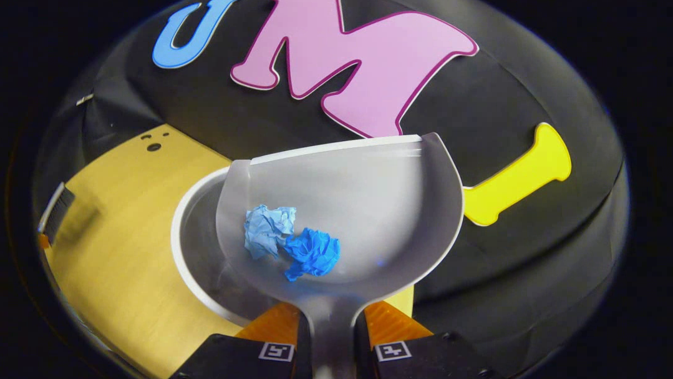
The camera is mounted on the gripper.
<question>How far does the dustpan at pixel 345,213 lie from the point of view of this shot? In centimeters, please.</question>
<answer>From the lens, the dustpan at pixel 345,213 is about 15.3 cm away.</answer>
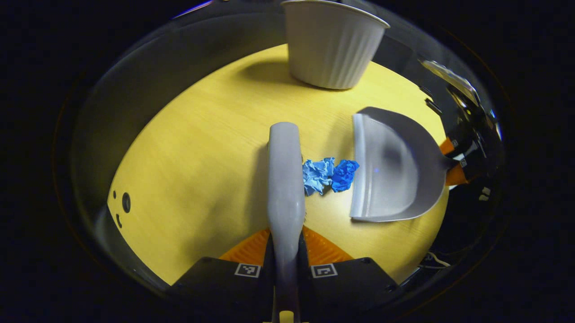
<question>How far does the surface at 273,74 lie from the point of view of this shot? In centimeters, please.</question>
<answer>From the lens, the surface at 273,74 is about 29.3 cm away.</answer>
